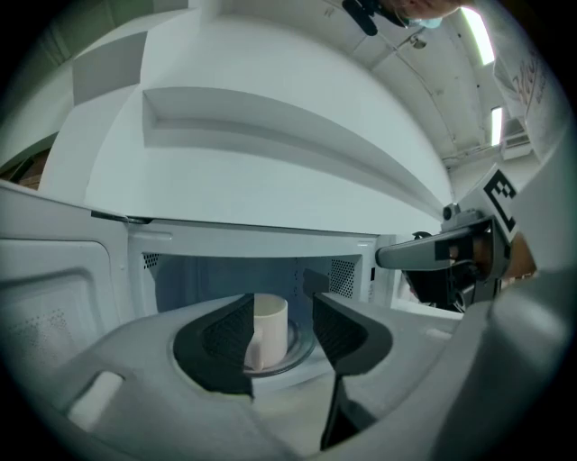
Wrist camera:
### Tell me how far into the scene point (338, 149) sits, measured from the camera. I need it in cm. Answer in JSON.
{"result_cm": 64.1}

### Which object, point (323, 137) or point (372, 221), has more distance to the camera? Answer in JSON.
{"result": "point (372, 221)"}

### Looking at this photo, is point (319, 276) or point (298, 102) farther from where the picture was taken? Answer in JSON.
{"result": "point (298, 102)"}

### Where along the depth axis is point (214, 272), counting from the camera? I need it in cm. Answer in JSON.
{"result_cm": 35.4}

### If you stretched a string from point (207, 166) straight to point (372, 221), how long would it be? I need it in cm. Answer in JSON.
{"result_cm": 87.6}

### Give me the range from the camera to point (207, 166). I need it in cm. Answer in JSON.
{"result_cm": 43.1}

